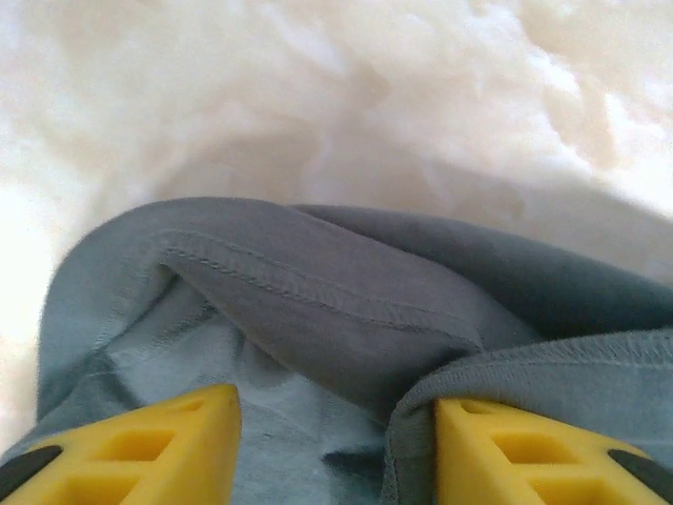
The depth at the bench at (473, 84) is five inches.
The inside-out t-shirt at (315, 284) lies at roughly four inches from the camera.
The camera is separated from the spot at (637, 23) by five inches.
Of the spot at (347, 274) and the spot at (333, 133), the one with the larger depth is the spot at (333, 133).
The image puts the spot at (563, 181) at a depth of five inches.
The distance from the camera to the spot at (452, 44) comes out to five inches.
